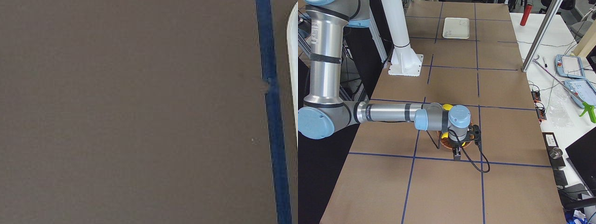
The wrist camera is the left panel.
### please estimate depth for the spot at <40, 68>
34.6 centimetres

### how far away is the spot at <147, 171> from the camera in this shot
34.5 centimetres

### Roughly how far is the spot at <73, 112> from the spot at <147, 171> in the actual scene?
6.7 centimetres

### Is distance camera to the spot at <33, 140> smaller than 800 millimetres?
yes

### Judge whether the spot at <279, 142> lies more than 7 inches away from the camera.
yes

